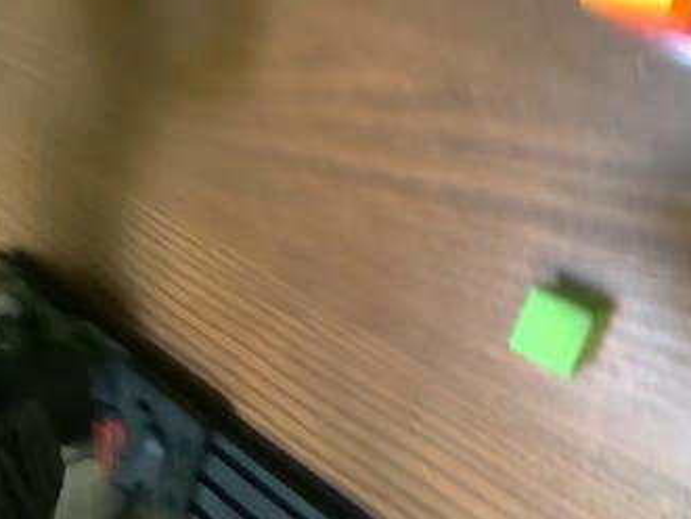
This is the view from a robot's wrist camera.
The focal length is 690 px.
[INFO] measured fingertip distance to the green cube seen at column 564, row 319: 16.5 cm
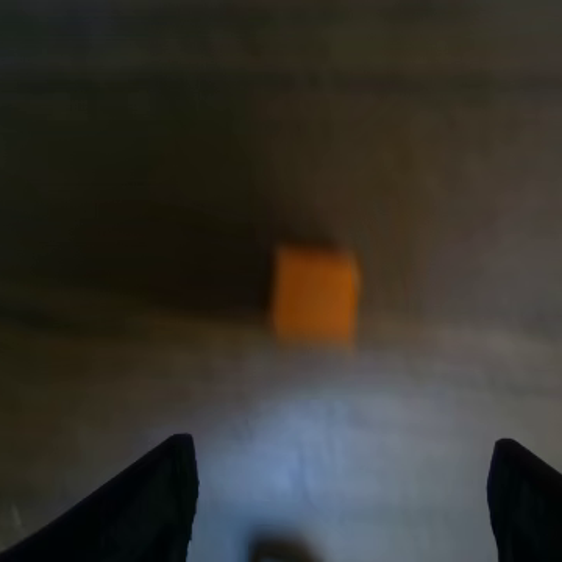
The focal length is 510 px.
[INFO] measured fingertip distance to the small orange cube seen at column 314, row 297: 7.6 cm
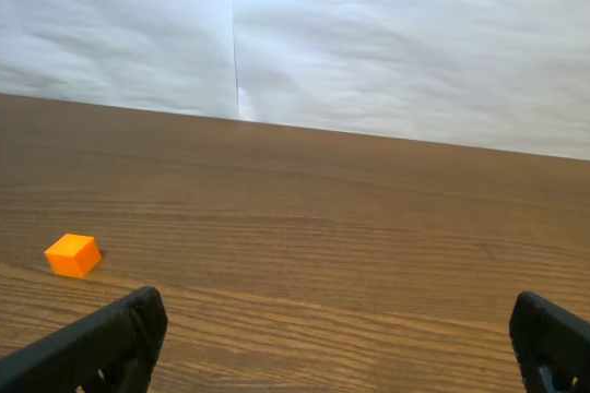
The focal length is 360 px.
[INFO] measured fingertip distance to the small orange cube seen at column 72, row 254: 30.6 cm
